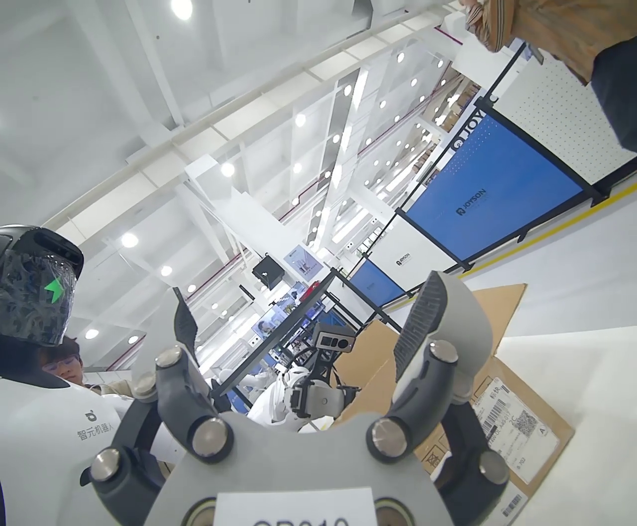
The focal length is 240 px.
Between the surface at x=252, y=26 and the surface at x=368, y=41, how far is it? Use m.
1.89
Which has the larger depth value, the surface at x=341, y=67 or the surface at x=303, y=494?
surface at x=341, y=67
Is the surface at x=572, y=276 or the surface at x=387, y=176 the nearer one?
surface at x=572, y=276
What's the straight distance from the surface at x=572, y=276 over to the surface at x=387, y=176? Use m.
5.62
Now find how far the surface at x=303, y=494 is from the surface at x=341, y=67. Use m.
4.63
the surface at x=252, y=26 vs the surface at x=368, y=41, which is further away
surface at x=368, y=41
